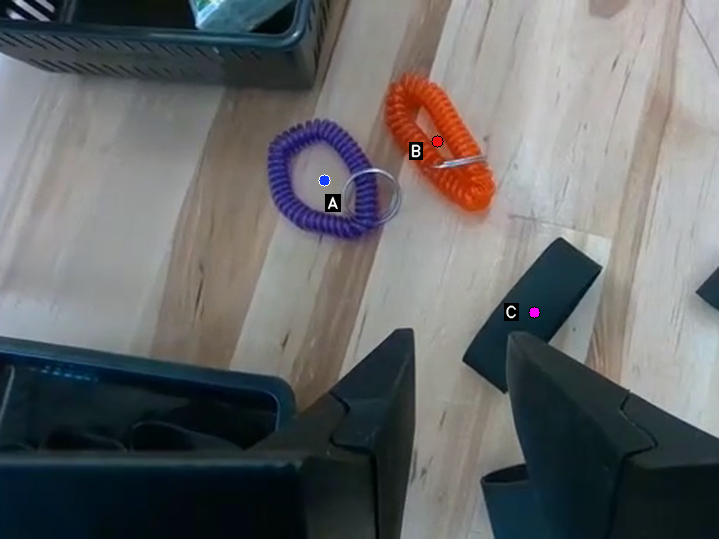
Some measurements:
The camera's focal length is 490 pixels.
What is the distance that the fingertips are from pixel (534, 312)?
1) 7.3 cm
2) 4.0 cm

1

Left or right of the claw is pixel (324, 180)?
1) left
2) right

1

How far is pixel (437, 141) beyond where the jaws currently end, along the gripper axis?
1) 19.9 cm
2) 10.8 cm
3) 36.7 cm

2

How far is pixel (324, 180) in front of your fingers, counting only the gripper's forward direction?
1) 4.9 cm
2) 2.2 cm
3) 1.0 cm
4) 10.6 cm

4

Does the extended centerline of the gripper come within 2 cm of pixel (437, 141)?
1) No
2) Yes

1

